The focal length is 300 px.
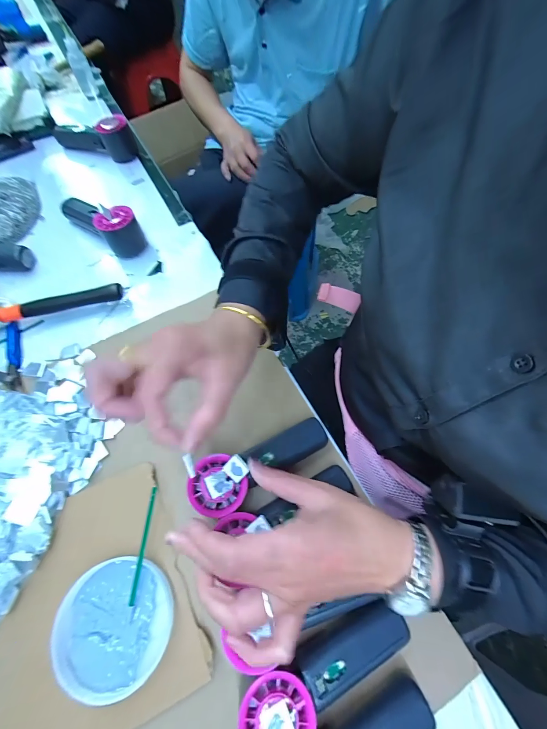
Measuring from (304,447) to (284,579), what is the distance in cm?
13.8

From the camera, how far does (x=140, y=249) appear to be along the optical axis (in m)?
0.466

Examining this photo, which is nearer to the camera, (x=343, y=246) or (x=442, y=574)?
(x=442, y=574)

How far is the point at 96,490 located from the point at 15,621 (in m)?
0.122

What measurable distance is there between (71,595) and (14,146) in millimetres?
781

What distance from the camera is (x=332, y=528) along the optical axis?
0.213m

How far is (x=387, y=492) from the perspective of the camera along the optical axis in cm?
35.6

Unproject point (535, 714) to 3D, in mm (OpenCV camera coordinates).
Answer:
(455, 609, 514)

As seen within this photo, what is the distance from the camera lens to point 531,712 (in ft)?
1.699

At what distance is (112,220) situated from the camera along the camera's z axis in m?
0.441

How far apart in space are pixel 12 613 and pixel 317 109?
0.541 metres

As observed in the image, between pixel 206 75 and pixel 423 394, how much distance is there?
99.8 cm

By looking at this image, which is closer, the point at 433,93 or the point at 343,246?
the point at 433,93

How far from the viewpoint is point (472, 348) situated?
0.602ft

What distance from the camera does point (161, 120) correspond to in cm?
112.7

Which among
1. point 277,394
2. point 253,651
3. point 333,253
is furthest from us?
point 333,253

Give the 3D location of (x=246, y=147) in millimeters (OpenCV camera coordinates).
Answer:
(-62, -497, 676)

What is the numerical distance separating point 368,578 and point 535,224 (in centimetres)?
24.5

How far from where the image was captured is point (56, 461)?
1.051 ft

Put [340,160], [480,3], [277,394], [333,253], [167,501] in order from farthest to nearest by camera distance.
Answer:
[333,253], [277,394], [167,501], [340,160], [480,3]

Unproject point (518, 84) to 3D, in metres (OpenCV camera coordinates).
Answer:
(0.120, -0.137, 0.144)

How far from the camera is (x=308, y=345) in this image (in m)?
1.238

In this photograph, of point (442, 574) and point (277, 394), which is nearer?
point (442, 574)
